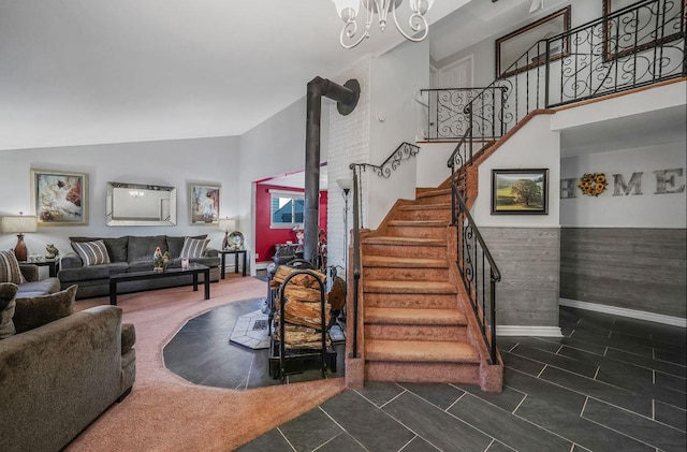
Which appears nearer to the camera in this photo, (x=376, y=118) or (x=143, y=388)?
(x=143, y=388)

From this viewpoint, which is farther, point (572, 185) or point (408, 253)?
point (572, 185)

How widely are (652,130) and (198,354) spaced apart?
17.3 feet

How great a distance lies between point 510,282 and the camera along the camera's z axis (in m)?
3.20

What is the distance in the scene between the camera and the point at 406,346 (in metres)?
2.34

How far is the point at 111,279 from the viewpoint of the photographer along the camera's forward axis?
13.2 ft

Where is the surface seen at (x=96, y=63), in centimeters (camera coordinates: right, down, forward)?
(-243, -159, 276)

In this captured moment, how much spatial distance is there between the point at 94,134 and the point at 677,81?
24.6 ft

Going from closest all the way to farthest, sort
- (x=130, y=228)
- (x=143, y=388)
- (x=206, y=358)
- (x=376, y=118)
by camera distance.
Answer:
(x=143, y=388) → (x=206, y=358) → (x=376, y=118) → (x=130, y=228)

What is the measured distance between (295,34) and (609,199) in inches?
190

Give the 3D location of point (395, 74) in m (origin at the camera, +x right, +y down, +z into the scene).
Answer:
(0.76, -2.21, 4.10)

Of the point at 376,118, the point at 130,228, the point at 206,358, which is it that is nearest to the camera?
the point at 206,358

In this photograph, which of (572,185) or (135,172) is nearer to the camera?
(572,185)

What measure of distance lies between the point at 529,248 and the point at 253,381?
10.3 feet

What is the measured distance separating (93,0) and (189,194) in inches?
191

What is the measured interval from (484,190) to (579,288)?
2665 mm

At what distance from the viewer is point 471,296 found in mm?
2619

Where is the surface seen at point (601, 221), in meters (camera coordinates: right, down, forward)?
(3.81, -0.06, 4.14)

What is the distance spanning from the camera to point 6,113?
3.26 m

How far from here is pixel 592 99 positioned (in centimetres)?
306

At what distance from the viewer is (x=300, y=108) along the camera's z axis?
520 centimetres

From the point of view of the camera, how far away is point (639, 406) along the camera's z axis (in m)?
1.91

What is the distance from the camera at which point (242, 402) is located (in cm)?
197
